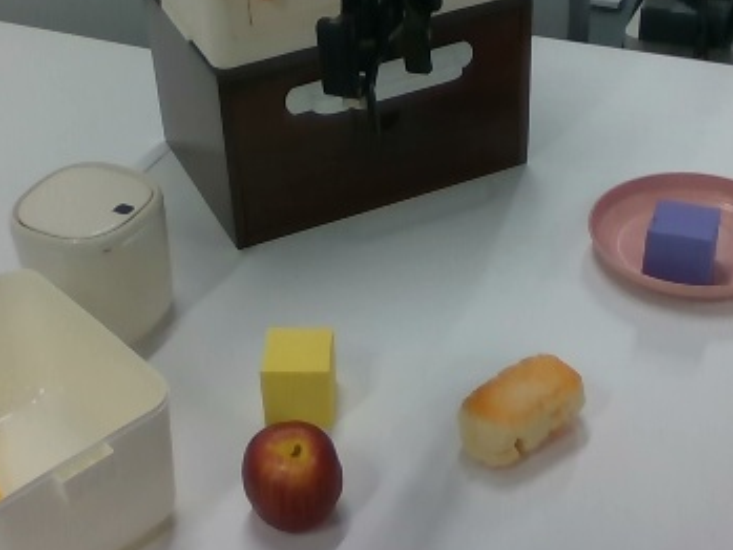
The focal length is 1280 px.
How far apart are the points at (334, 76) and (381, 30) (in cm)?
4.8
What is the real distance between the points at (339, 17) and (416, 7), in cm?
8.9
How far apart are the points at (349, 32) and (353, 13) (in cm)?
2.3
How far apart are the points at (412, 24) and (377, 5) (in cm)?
8.6
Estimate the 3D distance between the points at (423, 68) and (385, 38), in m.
0.099
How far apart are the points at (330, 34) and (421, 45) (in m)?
0.132
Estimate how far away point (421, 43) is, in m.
1.018
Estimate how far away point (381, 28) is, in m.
0.937
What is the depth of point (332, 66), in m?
0.931
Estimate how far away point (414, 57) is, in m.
1.029
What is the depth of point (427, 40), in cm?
101.4
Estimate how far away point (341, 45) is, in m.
0.910
